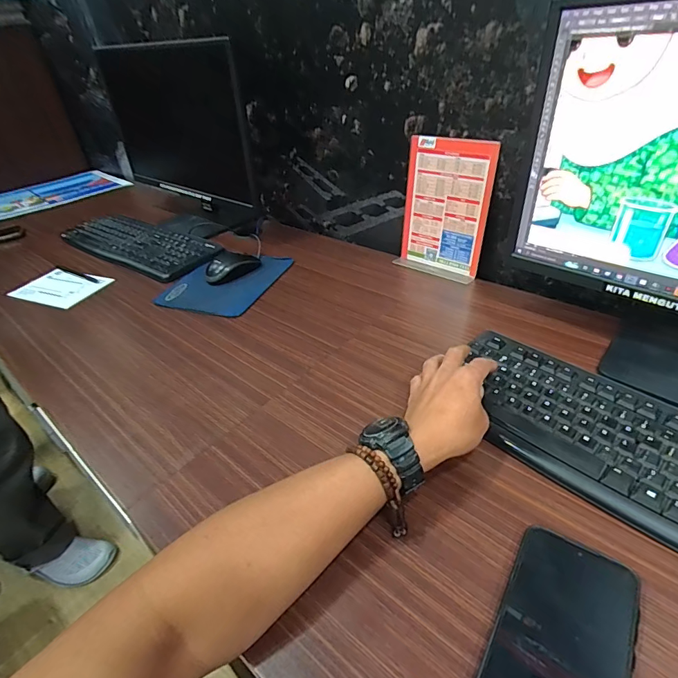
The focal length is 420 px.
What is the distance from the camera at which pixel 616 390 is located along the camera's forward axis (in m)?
0.448

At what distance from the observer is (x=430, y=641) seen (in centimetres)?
29.7

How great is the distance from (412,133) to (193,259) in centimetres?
47.4

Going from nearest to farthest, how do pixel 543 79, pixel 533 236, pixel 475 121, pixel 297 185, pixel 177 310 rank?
pixel 543 79 → pixel 533 236 → pixel 475 121 → pixel 177 310 → pixel 297 185

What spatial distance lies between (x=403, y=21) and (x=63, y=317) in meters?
0.748

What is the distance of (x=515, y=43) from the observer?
0.536m

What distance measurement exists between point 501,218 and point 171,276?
1.994ft

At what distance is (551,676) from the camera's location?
0.261m

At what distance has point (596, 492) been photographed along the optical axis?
368 millimetres

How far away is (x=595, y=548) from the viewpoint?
0.338m

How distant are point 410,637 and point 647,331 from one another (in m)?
0.483

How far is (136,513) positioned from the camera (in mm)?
410

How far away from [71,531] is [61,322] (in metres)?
0.690

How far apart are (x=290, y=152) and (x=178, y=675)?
0.888 metres

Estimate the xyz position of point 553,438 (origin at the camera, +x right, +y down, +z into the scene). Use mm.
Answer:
(212, 98, 409)

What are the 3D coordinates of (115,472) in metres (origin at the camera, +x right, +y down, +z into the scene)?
(-0.230, 0.138, 0.429)

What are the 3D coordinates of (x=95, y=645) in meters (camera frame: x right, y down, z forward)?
(-0.141, 0.177, 0.240)

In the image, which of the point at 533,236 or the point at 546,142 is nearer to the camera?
the point at 546,142

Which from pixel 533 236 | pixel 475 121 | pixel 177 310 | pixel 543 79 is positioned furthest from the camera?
pixel 177 310

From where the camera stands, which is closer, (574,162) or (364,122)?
(574,162)

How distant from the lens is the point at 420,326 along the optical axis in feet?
2.030

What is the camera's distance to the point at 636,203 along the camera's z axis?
445mm

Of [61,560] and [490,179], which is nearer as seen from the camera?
[490,179]
